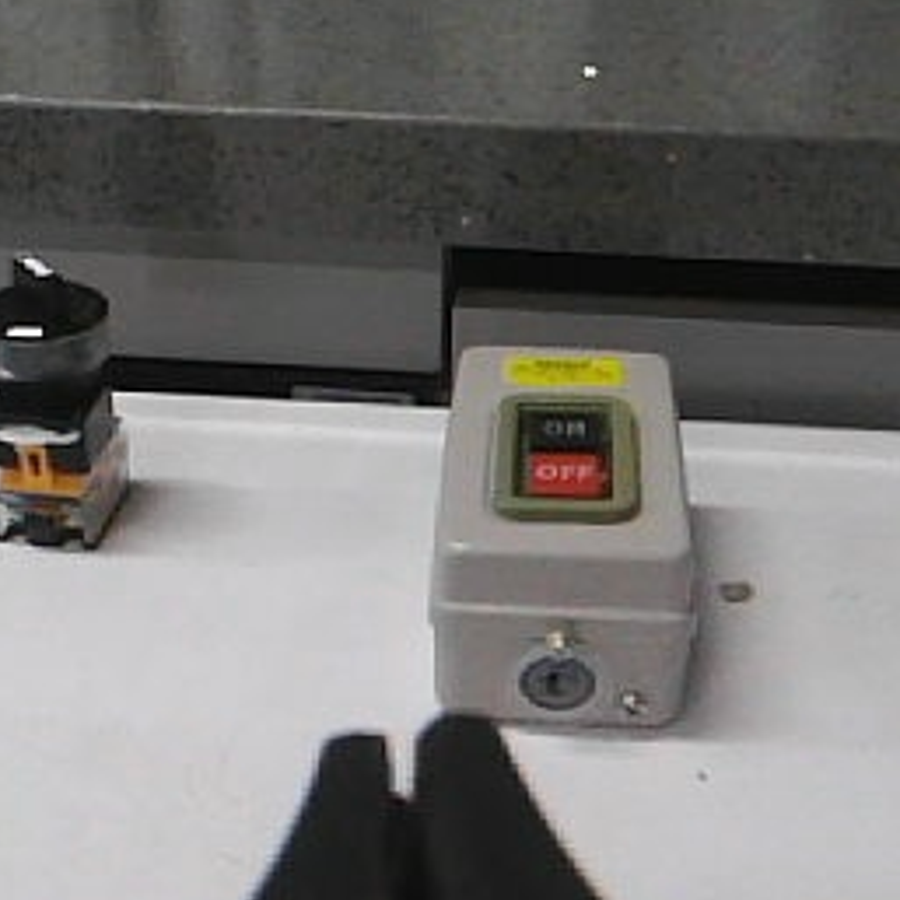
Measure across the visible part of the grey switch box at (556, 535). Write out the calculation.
Real span: about 5.6 cm
Edges: (440, 531), (692, 541)
Span in pixels = sqrt((692 - 440)^2 + (541 - 531)^2) = 252 px
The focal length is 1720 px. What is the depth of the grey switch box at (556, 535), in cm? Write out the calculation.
Distance = focal length * real span / span in pixels = 1720 * 5.6 / 252 = 38.2 cm
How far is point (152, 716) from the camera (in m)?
0.407
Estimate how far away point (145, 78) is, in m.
0.518
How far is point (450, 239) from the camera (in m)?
0.503
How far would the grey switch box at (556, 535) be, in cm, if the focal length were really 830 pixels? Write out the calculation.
Distance = focal length * real span / span in pixels = 830 * 5.6 / 252 = 18.4 cm
